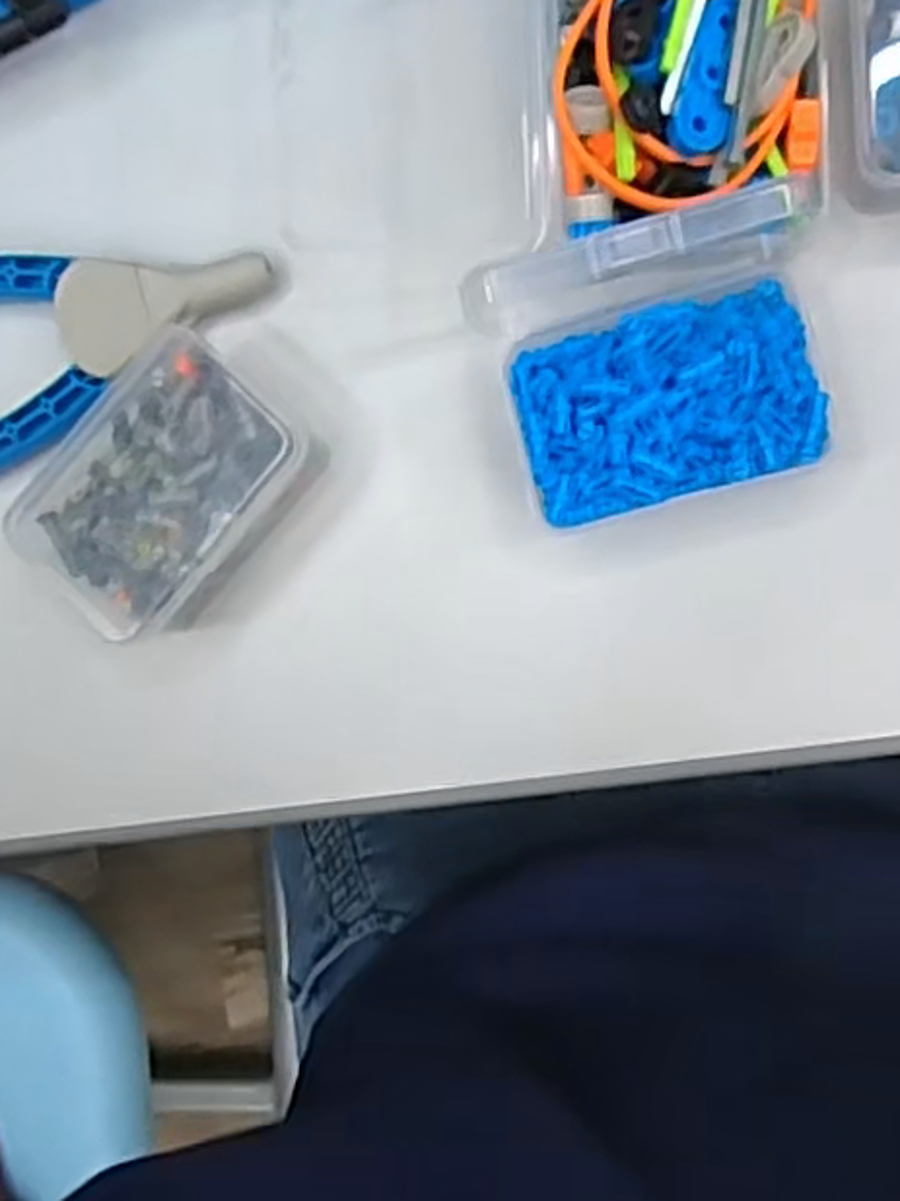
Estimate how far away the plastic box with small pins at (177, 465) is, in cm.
31.2
